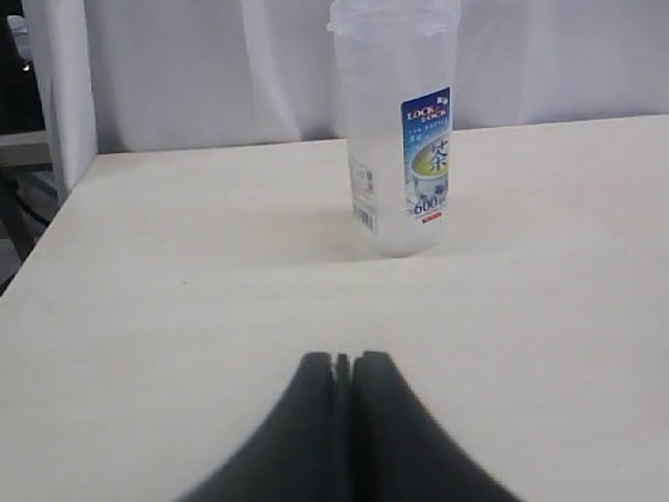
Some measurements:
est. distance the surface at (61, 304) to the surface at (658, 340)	38 centimeters
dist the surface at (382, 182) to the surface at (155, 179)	26 centimeters
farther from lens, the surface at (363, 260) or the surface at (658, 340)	The surface at (363, 260)
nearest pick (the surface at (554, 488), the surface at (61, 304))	The surface at (554, 488)
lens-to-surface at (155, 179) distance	64 centimeters
